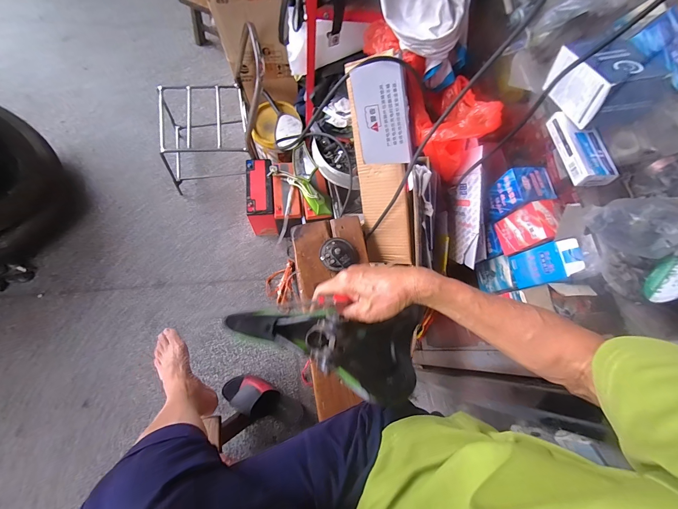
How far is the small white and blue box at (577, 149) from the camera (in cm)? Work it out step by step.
Endpoints: (561, 111), (598, 186)
True size ≈ 10.7 cm
Apparent size = sqrt((598 - 561)^2 + (186 - 111)^2) = 84 px
Focal length ≈ 290 px
Depth = focal length * true size / apparent size = 290 * 10.7 / 84 = 36.9 cm
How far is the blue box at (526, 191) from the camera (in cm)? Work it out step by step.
Endpoints: (487, 203), (550, 178)
True size ≈ 11.4 cm
Apparent size = sqrt((550 - 487)^2 + (203 - 178)^2) = 68 px
Depth = focal length * true size / apparent size = 290 * 11.4 / 68 = 48.6 cm
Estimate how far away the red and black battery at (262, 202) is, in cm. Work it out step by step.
Endpoints: (254, 159), (263, 235)
True size ≈ 24.4 cm
Apparent size = sqrt((263 - 254)^2 + (235 - 159)^2) = 77 px
Depth = focal length * true size / apparent size = 290 * 24.4 / 77 = 91.9 cm
